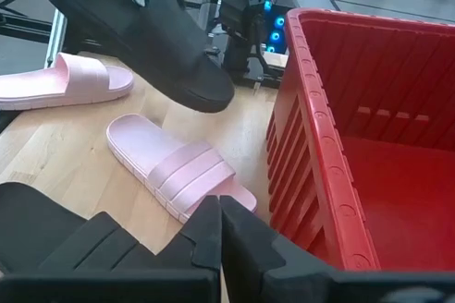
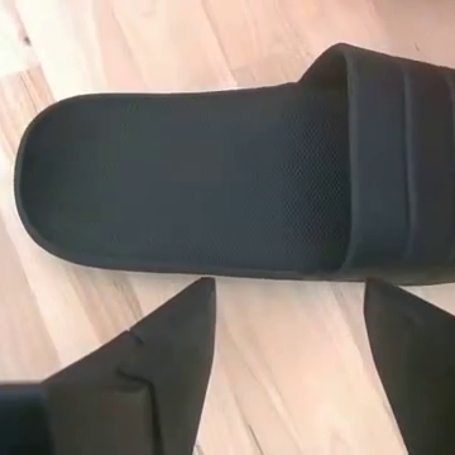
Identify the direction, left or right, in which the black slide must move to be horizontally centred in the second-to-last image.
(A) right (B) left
(A) right
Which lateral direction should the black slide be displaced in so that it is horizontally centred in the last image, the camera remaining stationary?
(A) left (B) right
(A) left
